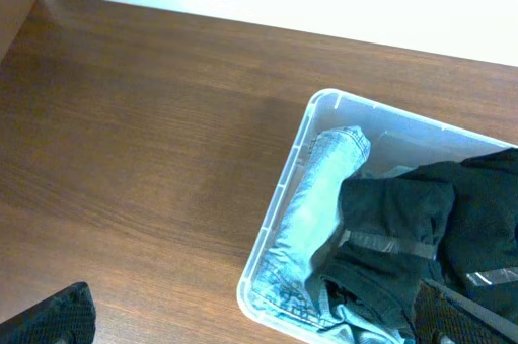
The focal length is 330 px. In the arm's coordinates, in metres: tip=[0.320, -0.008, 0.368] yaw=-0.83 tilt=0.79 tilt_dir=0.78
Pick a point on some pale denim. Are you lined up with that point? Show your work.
Pale denim: at (290, 292)
Spot straight below the gripper: (265, 297)
Error right in the picture ≈ 0.025 m
Error up in the picture ≈ 0.004 m
Picture right, in the arm's axes = (cos(yaw), sin(yaw)) = (cos(-0.83), sin(-0.83)) = (0.675, -0.738)
Picture up, in the arm's axes = (-sin(yaw), cos(yaw)) = (0.738, 0.675)
Move = error right × picture right + error up × picture up = 0.025 × (0.675, -0.738) + 0.004 × (0.738, 0.675) = (0.020, -0.016) m
Target = tip + move = (0.320, -0.008) + (0.020, -0.016) = (0.340, -0.024) m
Distance to move = √(0.020² + (-0.016)²) = 0.026 m
Lined up (within 0.02 m)? 0.026 ≥ 0.02, so no
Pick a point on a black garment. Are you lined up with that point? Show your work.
Black garment: at (395, 208)
Spot straight below the gripper: (265, 297)
Error right in the picture ≈ 0.135 m
Error up in the picture ≈ 0.087 m
Picture right, in the arm's axes = (cos(yaw), sin(yaw)) = (cos(-0.83), sin(-0.83)) = (0.675, -0.738)
Picture up, in the arm's axes = (-sin(yaw), cos(yaw)) = (0.738, 0.675)
Move = error right × picture right + error up × picture up = 0.135 × (0.675, -0.738) + 0.087 × (0.738, 0.675) = (0.155, -0.041) m
Target = tip + move = (0.320, -0.008) + (0.155, -0.041) = (0.475, -0.049) m
Distance to move = √(0.155² + (-0.041)²) = 0.160 m
Lined up (within 0.02 m)? 0.160 ≥ 0.02, so no
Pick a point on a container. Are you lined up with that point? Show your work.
Container: at (414, 141)
Spot straight below the gripper: (265, 297)
Error right in the picture ≈ 0.186 m
Error up in the picture ≈ 0.185 m
Picture right, in the arm's axes = (cos(yaw), sin(yaw)) = (cos(-0.83), sin(-0.83)) = (0.675, -0.738)
Picture up, in the arm's axes = (-sin(yaw), cos(yaw)) = (0.738, 0.675)
Move = error right × picture right + error up × picture up = 0.186 × (0.675, -0.738) + 0.185 × (0.738, 0.675) = (0.262, -0.012) m
Target = tip + move = (0.320, -0.008) + (0.262, -0.012) = (0.582, -0.020) m
Distance to move = √(0.262² + (-0.012)²) = 0.262 m
Lined up (within 0.02 m)? 0.262 ≥ 0.02, so no
